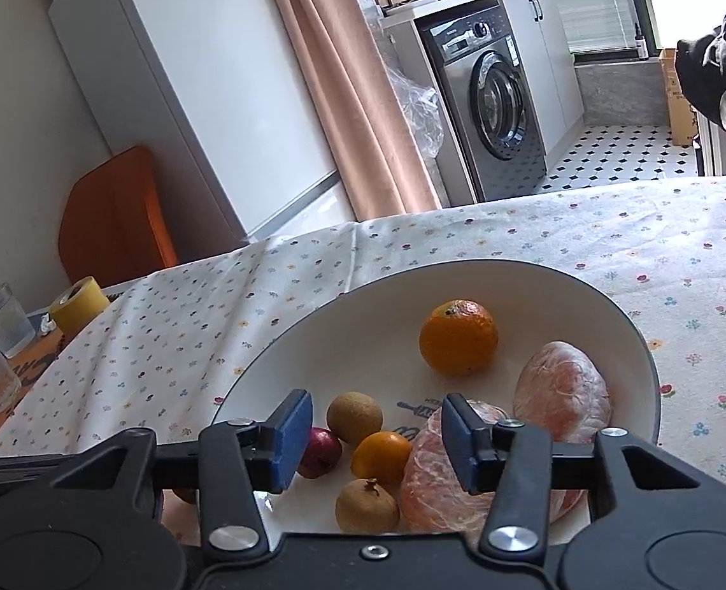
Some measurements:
Quick one: depth of the point at (711, 247)? 23.9 centimeters
Quick one: depth of the point at (31, 450)? 34.1 centimeters
Quick one: depth of the point at (249, 21)? 95.9 centimeters
Quick one: depth of the point at (708, 399)? 16.5 centimeters
